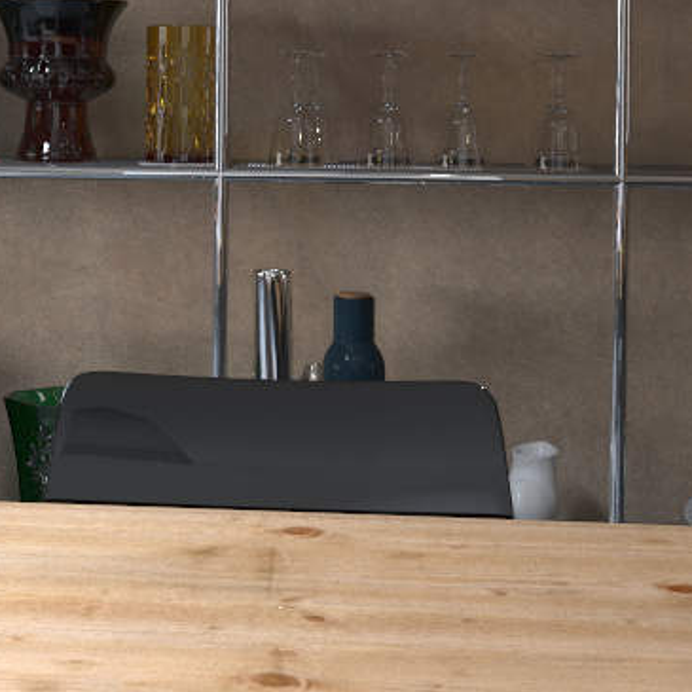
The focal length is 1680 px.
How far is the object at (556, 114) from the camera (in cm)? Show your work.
Endpoints: (556, 53), (556, 172)
Physical span ≈ 18.5 cm
Span in the image = 172 - 53 = 119 px
Distance from the camera = focal length * physical span / span in the image = 1680 * 18.5 / 119 = 261.2 cm
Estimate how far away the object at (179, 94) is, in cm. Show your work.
Endpoints: (180, 25), (179, 163)
Physical span ≈ 21.0 cm
Span in the image = sqrt((180 - 179)^2 + (163 - 25)^2) = 138 px
Distance from the camera = focal length * physical span / span in the image = 1680 * 21.0 / 138 = 255.7 cm
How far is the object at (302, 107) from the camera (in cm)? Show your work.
Endpoints: (297, 50), (297, 168)
Physical span ≈ 17.6 cm
Span in the image = 168 - 50 = 118 px
Distance from the camera = focal length * physical span / span in the image = 1680 * 17.6 / 118 = 250.6 cm
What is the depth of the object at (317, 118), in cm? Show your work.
Endpoints: (316, 52), (325, 166)
Physical span ≈ 18.1 cm
Span in the image = sqrt((325 - 316)^2 + (166 - 52)^2) = 114 px
Distance from the camera = focal length * physical span / span in the image = 1680 * 18.1 / 114 = 266.7 cm
